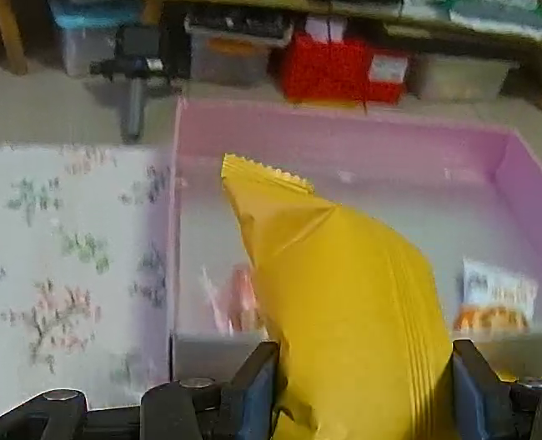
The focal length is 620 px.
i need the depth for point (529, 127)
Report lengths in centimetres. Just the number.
122.1

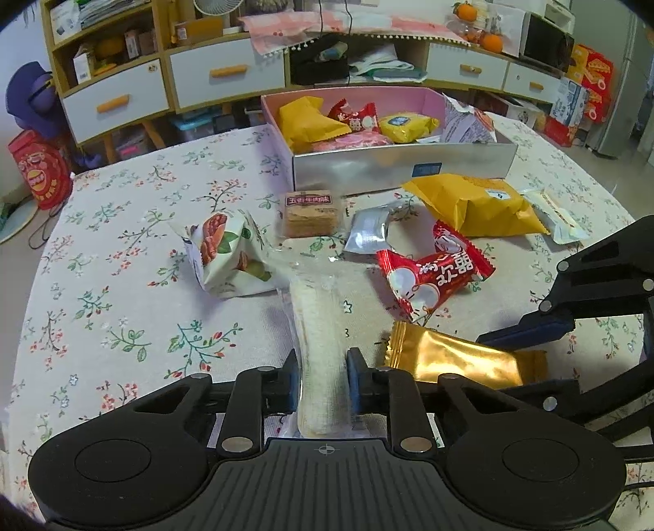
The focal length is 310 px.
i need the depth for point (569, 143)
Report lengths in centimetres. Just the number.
123.1

